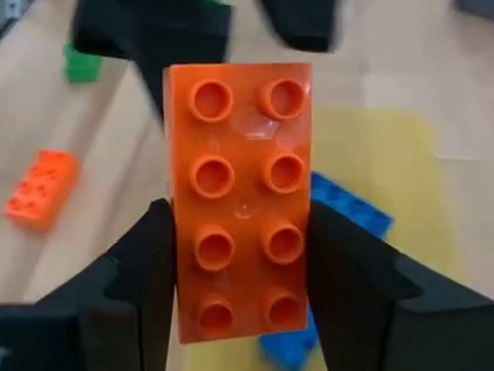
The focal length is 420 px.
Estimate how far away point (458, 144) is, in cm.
32.0
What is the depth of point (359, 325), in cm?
6.9
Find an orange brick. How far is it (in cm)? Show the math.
Position in the image: (236, 199)
Edges: (237, 63), (237, 336)
Apparent size = 336 - 63 = 273 px
Physical size ≈ 6.1 cm
Depth = focal length × physical size / apparent size = 420 × 6.1 / 273 = 9.4 cm
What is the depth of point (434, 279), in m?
0.065
